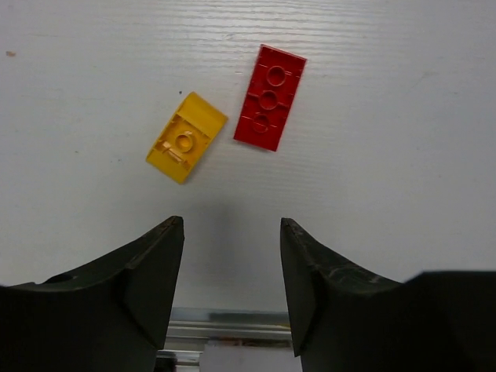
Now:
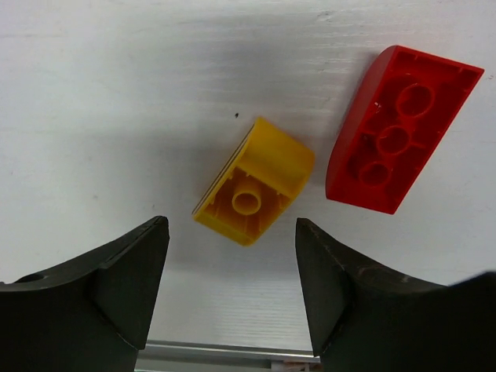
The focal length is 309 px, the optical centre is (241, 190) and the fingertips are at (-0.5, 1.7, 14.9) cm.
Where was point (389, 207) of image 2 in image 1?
[272, 146]
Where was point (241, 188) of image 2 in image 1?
[179, 129]
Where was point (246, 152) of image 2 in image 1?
[183, 106]
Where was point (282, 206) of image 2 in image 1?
[206, 144]
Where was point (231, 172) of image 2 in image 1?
[173, 118]
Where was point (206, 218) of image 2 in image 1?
[155, 156]
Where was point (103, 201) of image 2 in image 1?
[82, 155]
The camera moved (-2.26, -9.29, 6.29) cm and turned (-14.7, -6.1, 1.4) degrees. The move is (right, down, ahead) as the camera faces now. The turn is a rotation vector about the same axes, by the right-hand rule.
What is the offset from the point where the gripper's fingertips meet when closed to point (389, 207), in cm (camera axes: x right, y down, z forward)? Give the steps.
Same point in image 1: (272, 146)
Lens distortion: small
With the camera's turn undone = (272, 146) rotated by (14.7, 6.1, -1.4) degrees = (307, 57)
Disparity in y = 57 - 207 = -150 px
Pixels from centre = 57 - 190 = -133 px
Depth = (focal length × move down - pixels from centre × move ahead) / disparity = (309 × (-9.29) - (-133) × 6.29) / (-150) = (-2870.61 - (-836.57)) / (-150) = -2034.04 / (-150) = 13.6 cm
Right of the camera = (x - centre x) × depth / focal length = (389 - 241) × 13.6 / 309 = 6.5 cm
Down from the camera = (y - centre y) × depth / focal length = (207 - 190) × 13.6 / 309 = 0.7 cm
Offset = (right, down, depth) - fingertips = (6.5, 0.7, 13.6) - (-0.5, 1.7, 14.9) = (7.0, -1.0, -1.3) cm
Would the fingertips close on that exact spot? no
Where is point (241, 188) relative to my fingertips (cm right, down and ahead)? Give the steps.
Same point in image 1: (179, 129)
Lens distortion: small
With the camera's turn undone = (179, 129) rotated by (14.7, 6.1, -1.4) degrees = (206, 43)
Disparity in y = 43 - 188 = -145 px
Pixels from centre = 43 - 190 = -147 px
Depth = (focal length × move down - pixels from centre × move ahead) / disparity = (309 × (-9.29) - (-147) × 6.29) / (-145) = (-2870.61 - (-924.63)) / (-145) = -1945.98 / (-145) = 13.4 cm
Right of the camera = (x - centre x) × depth / focal length = (241 - 241) × 13.4 / 309 = 0.0 cm
Down from the camera = (y - centre y) × depth / focal length = (188 - 190) × 13.4 / 309 = -0.1 cm
Offset = (right, down, depth) - fingertips = (0.0, -0.1, 13.4) - (-0.5, 1.7, 14.9) = (0.5, -1.8, -1.5) cm
Would the fingertips close on that exact spot? no
